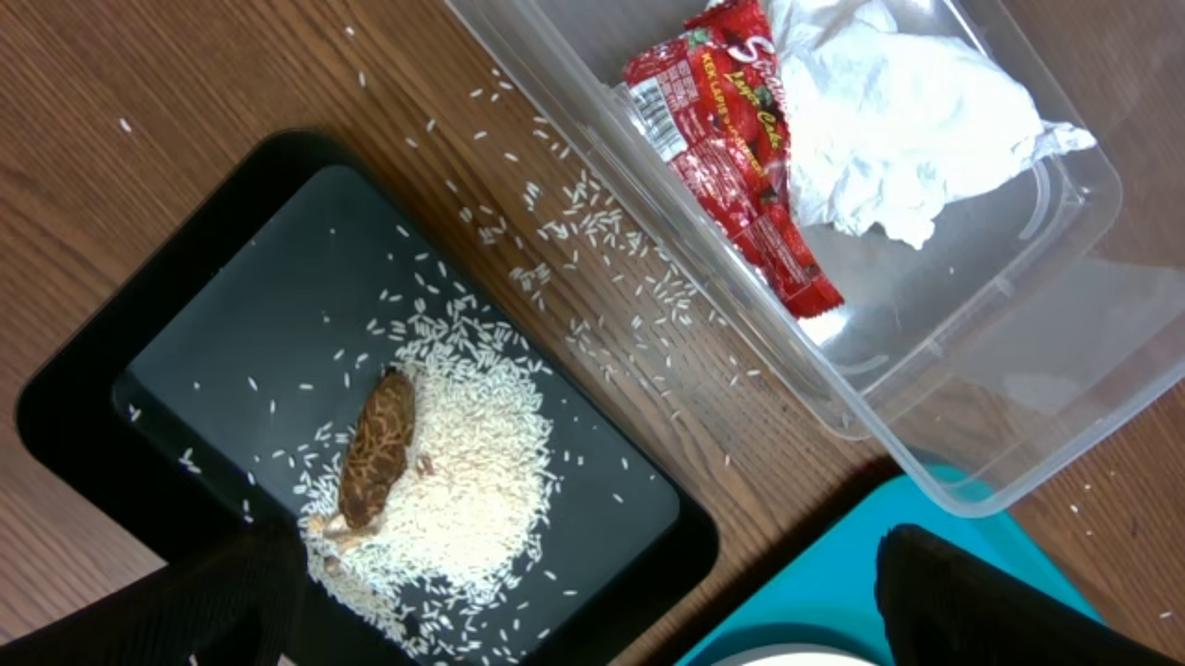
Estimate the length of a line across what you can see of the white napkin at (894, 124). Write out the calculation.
Real size: about 11.3 cm
Opposite edges: (789, 124), (1071, 124)
Apparent size = 1071 - 789 = 282 px
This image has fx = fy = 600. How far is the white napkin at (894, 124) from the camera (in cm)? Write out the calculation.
Distance from the camera = focal length * real size / apparent size = 600 * 11.3 / 282 = 24.0 cm
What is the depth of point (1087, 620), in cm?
6.4
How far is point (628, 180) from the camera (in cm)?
28.7
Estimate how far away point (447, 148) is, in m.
0.280
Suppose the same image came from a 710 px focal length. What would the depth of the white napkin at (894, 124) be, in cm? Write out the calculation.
Distance from the camera = focal length * real size / apparent size = 710 * 11.3 / 282 = 28.5 cm
